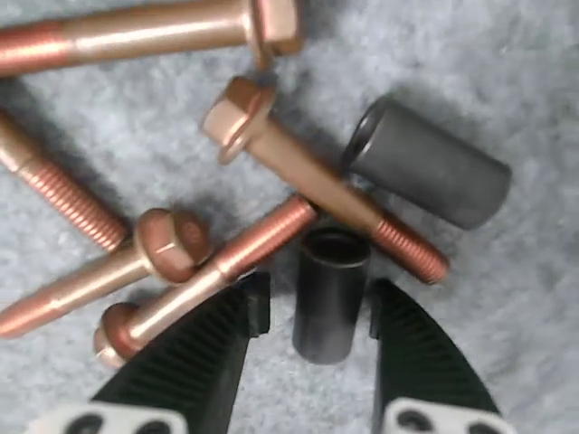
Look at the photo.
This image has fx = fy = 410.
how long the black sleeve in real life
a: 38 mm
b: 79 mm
a
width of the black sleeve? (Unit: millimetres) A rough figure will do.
17 mm
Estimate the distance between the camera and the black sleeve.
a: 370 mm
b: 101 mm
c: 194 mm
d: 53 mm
b
